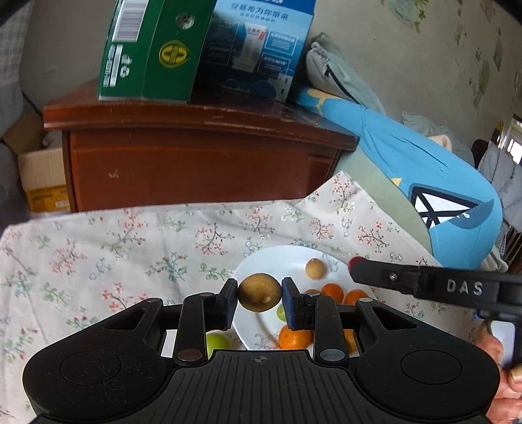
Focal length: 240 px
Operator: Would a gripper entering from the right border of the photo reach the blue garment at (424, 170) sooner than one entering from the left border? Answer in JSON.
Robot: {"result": "yes"}
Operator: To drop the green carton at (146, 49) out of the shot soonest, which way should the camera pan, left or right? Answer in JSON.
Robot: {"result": "right"}
